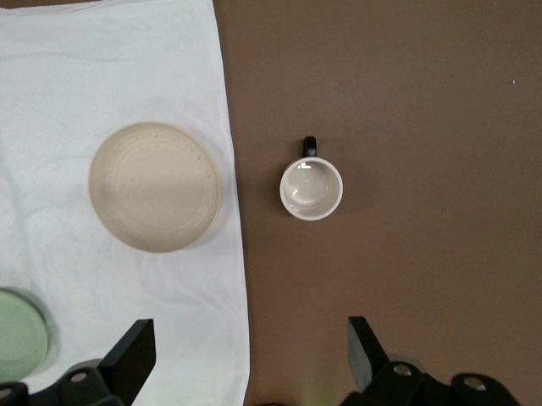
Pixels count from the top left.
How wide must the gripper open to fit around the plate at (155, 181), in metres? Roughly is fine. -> 0.22 metres
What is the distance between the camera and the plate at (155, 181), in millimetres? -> 571 millimetres
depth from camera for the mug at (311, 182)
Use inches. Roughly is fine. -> 23 inches
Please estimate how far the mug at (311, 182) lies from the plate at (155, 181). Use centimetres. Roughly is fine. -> 27 centimetres
